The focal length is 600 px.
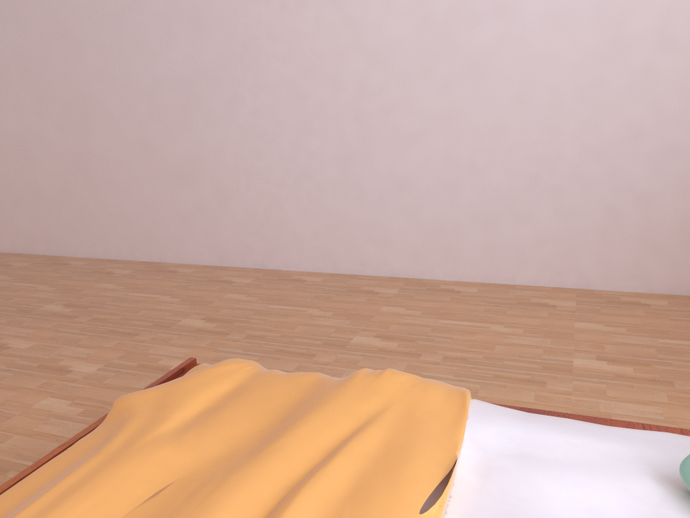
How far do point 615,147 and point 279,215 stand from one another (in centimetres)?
171

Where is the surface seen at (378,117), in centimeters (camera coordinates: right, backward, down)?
(17, -297, -70)

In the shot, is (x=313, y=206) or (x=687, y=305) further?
(x=313, y=206)

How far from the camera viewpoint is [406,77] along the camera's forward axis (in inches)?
113

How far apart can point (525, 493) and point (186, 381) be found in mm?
728

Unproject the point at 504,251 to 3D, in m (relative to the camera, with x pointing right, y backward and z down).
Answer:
(0.78, -2.91, -0.03)

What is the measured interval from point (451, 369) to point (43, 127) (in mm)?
3082

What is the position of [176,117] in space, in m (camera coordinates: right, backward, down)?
(-0.96, -3.39, -0.80)

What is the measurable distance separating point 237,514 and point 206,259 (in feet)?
9.21

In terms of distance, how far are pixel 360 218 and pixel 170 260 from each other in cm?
129

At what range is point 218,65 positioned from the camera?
3212 mm

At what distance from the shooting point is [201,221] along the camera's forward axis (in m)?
3.51

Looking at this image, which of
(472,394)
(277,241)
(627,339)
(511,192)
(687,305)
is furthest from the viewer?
(277,241)

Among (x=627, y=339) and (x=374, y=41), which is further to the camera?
(x=374, y=41)

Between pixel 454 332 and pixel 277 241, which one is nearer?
pixel 454 332

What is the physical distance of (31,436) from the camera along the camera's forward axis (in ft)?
5.76

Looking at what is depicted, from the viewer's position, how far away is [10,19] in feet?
11.9

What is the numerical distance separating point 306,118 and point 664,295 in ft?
6.26

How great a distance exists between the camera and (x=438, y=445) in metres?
1.03

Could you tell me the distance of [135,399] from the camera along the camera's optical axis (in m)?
1.24

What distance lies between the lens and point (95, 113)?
359cm

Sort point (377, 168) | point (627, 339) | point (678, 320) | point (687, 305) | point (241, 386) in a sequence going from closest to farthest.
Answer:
point (241, 386) → point (627, 339) → point (678, 320) → point (687, 305) → point (377, 168)

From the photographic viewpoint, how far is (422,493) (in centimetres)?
89
